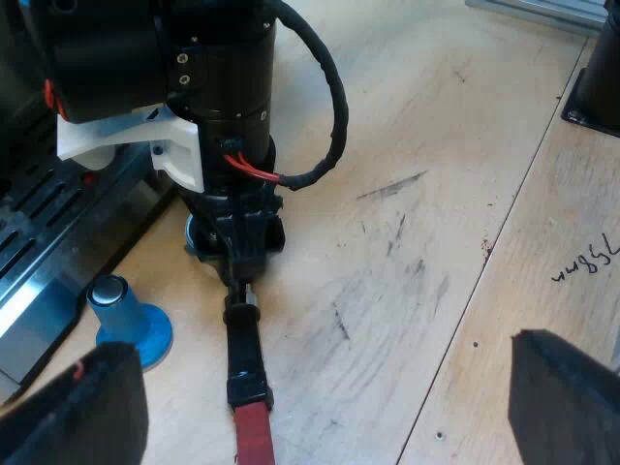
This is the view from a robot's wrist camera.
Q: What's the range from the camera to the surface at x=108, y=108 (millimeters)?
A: That's 270 millimeters.
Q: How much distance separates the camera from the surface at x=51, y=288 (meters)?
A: I'd say 0.387 meters.
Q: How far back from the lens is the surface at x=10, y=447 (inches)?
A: Depth: 3.0 inches.
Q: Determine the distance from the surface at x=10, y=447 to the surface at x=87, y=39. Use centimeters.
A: The distance is about 21.0 centimeters.
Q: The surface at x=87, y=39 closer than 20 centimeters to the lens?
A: No.
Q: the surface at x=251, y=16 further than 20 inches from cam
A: No.
